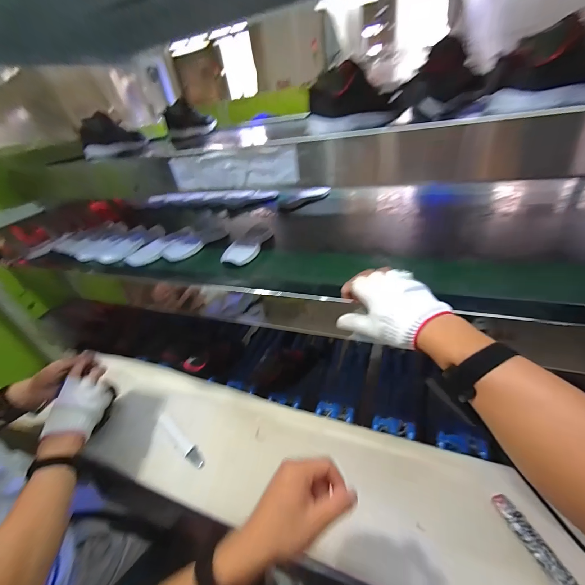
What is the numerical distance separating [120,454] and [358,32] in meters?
1.225

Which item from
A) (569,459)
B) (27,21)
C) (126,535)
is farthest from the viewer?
(27,21)

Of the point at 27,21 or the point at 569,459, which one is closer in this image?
the point at 569,459

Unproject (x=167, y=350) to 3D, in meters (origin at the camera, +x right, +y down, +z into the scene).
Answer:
(-0.400, 0.185, 0.882)

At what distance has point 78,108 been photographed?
89.0cm

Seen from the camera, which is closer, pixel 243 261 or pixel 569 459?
pixel 569 459

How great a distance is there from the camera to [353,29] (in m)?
0.769

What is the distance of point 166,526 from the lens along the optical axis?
68.3 centimetres

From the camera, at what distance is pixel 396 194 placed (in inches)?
33.05

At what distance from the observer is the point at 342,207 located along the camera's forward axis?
0.833 m

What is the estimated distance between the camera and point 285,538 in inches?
11.41

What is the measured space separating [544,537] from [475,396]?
336 mm

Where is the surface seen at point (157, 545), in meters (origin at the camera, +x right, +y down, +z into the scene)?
(-0.324, 0.610, 0.666)

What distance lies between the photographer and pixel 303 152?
1.050m

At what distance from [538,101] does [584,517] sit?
0.470 metres

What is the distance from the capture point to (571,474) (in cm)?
22.4

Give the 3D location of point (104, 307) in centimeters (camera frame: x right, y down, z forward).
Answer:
(-70.7, 5.8, 104.2)

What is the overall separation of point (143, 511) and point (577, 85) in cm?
112.2

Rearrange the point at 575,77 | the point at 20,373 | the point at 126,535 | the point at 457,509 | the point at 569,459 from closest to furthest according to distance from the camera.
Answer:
the point at 569,459 < the point at 575,77 < the point at 457,509 < the point at 126,535 < the point at 20,373

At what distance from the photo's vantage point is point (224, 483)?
0.527 metres

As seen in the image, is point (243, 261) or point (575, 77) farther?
point (243, 261)

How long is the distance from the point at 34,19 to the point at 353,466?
1.303 metres

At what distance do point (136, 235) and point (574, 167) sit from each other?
1.205 meters
